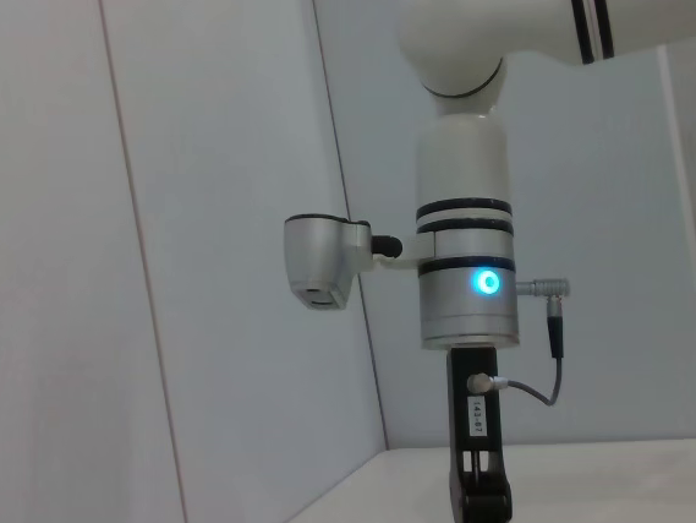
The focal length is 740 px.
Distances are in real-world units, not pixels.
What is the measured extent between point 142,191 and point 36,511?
10.07 inches

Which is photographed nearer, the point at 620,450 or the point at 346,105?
the point at 620,450

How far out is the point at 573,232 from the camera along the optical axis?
2.675 feet

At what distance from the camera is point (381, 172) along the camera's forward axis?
917 mm

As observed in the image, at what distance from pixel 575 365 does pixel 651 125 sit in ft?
0.880

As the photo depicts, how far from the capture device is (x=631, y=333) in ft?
2.616

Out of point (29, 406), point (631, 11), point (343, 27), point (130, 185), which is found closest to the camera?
point (631, 11)

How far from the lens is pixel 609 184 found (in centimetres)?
79.3

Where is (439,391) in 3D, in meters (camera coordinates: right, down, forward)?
(0.111, 0.157, 0.904)

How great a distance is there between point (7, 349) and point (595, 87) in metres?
0.619

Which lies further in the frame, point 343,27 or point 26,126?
point 343,27

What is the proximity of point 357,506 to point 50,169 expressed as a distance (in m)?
0.441

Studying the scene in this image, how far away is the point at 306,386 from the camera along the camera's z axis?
799 millimetres

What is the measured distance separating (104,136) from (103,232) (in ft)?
0.253

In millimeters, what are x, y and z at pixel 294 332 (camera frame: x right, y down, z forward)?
(-57, 76, 792)

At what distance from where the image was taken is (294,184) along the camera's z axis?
2.753 ft

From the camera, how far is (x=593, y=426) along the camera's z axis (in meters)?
0.825

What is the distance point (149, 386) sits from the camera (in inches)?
23.24

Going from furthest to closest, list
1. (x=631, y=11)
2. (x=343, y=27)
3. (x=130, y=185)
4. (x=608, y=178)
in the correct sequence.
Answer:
(x=343, y=27), (x=608, y=178), (x=130, y=185), (x=631, y=11)

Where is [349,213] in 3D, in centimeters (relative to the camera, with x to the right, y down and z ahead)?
(0.2, -6.1, 94.3)

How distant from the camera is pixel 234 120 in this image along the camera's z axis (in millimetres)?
752

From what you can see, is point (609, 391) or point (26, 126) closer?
point (26, 126)

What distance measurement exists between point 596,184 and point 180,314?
1.504 feet
